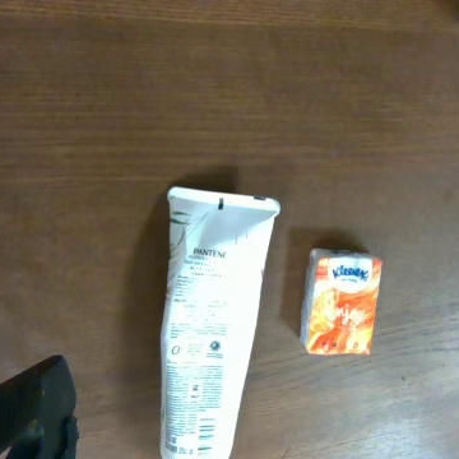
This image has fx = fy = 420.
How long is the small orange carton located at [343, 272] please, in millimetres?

It's 77 millimetres long.

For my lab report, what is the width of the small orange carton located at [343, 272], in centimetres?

roughly 5 centimetres

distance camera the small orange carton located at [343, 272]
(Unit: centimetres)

The depth is 30 centimetres.

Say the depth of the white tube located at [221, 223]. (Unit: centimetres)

I'd estimate 27 centimetres.

